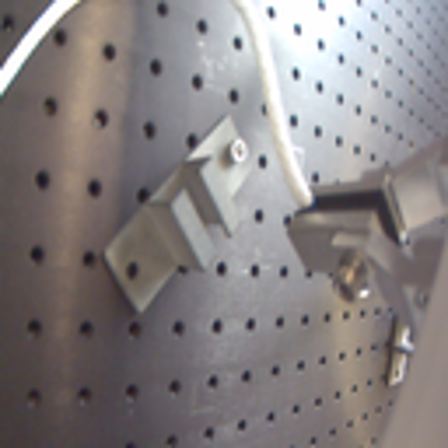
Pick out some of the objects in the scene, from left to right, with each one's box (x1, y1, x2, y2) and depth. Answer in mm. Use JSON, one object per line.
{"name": "metal bracket", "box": [105, 119, 252, 312], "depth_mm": 171}
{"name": "silver screw", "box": [231, 140, 248, 164], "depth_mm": 206}
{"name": "metal bracket", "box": [385, 318, 413, 385], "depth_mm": 325}

